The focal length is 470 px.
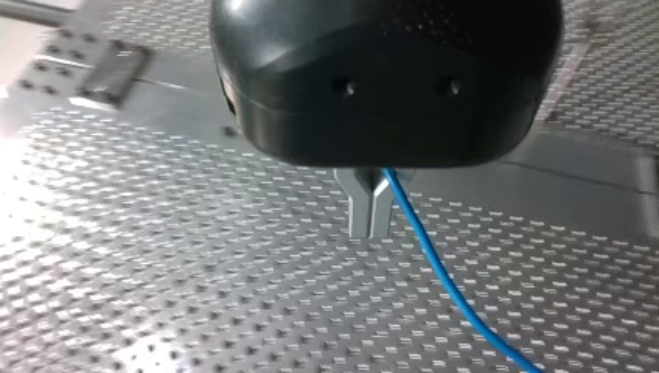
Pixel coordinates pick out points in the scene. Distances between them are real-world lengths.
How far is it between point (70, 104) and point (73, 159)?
0.254 feet

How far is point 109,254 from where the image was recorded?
43.5 centimetres

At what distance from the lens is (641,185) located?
0.50m

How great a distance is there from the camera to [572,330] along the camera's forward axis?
0.41 metres

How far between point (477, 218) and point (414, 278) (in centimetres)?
9.5

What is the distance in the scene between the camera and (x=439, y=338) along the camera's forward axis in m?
0.41

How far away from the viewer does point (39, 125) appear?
0.51 meters

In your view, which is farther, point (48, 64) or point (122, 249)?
point (48, 64)

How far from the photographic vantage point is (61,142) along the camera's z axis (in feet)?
1.64

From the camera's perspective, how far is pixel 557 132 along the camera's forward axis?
0.53 m

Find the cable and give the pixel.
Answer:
(442,280)

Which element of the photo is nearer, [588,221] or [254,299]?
[254,299]

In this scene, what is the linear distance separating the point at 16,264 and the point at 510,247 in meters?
0.46

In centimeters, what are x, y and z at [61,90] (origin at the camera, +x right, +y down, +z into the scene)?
(-30.9, -12.5, 53.6)

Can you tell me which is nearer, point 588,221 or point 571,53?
point 588,221

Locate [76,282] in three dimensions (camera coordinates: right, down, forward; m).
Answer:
(-0.229, 0.072, 0.420)

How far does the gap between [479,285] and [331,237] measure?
0.469 ft

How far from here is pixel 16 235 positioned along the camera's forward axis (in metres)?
0.44
